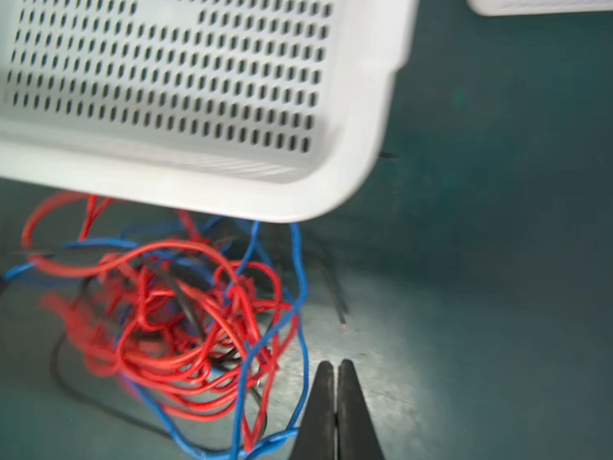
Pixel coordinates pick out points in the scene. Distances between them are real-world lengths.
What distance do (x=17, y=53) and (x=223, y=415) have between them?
315mm

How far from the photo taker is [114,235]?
0.242 meters

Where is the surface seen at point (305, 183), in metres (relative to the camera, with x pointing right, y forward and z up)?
(0.000, 0.109, 0.017)

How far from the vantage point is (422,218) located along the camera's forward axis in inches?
7.79

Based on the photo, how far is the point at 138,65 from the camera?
0.771ft

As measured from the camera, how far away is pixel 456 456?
19.1cm

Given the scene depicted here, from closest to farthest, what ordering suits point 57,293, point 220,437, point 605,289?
point 605,289 → point 220,437 → point 57,293

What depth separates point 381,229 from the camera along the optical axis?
203 mm

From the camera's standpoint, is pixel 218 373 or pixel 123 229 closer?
pixel 218 373

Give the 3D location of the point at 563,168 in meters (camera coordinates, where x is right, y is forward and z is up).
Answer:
(0.178, 0.180, 0.040)

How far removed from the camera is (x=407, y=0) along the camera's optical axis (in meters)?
0.102

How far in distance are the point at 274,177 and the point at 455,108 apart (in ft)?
0.514

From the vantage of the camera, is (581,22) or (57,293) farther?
(57,293)

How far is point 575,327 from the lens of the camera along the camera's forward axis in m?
0.177

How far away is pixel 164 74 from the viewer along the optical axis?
0.231m

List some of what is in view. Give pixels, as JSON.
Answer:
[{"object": "blue cable", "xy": [296, 249]}]

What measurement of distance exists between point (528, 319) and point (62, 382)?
34.3 cm

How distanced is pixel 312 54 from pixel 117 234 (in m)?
0.199
